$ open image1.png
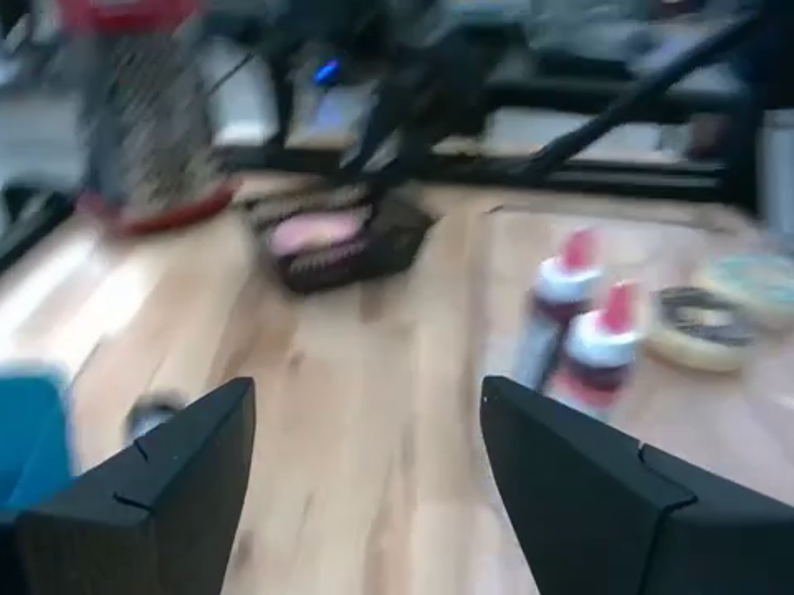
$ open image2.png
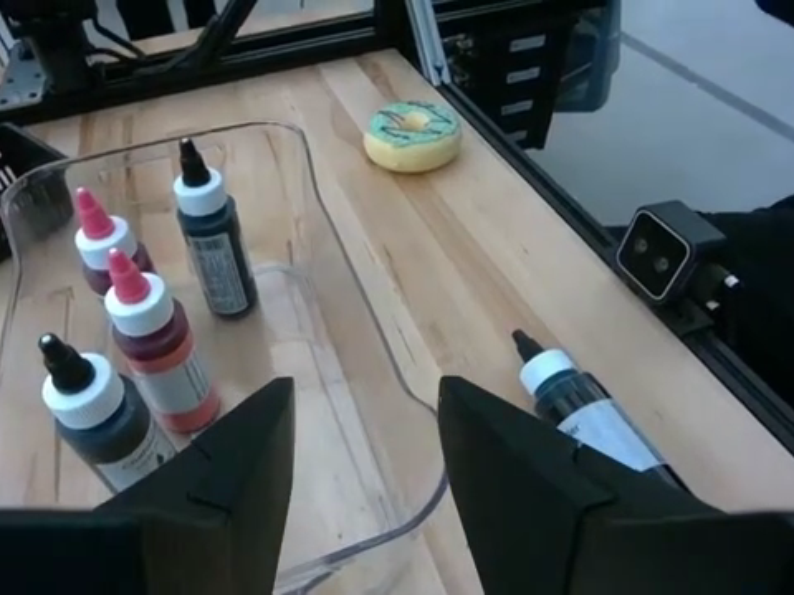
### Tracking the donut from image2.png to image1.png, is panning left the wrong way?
yes

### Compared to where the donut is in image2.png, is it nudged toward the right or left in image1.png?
right

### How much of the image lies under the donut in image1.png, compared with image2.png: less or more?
less

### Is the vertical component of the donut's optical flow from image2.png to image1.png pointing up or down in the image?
down

